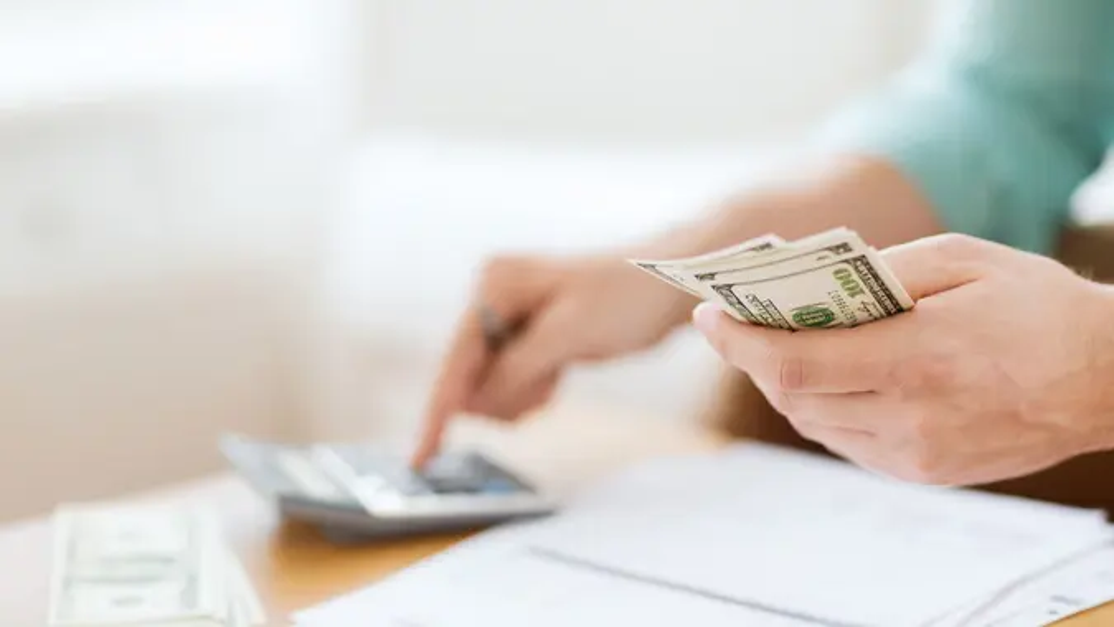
| direct distance the calculator at [382, 489]–the spot at pixel [759, 421] | 0.23m |
| direct distance the spot at pixel [75, 155]–the spot at pixel [30, 411] | 0.16m |
| far object the calculator at [382, 489] vs the spot at pixel [30, 411] | the spot at pixel [30, 411] |
| nearer item, the spot at pixel [75, 155] vs the spot at pixel [759, 421] | the spot at pixel [759, 421] |
| camera-to-spot at pixel [73, 241] distance | 1.64m |
